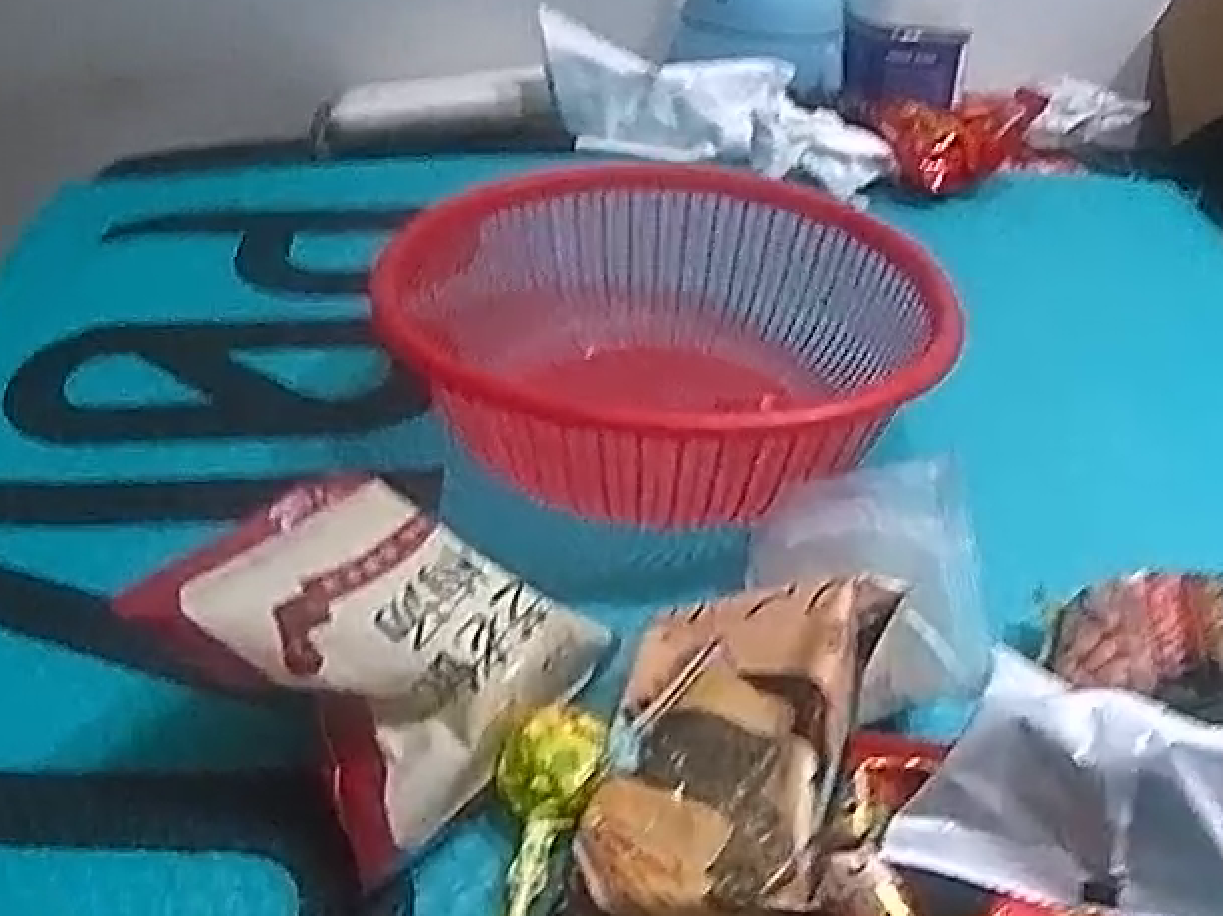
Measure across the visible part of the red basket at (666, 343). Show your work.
Actual size ≈ 16.1 cm
Edges: (371, 317), (944, 375)
Size in the image = √((944 − 371)² + (375 − 317)²) = 576 px
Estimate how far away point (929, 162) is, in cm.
54.7
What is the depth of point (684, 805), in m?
0.247
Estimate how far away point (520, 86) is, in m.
0.577
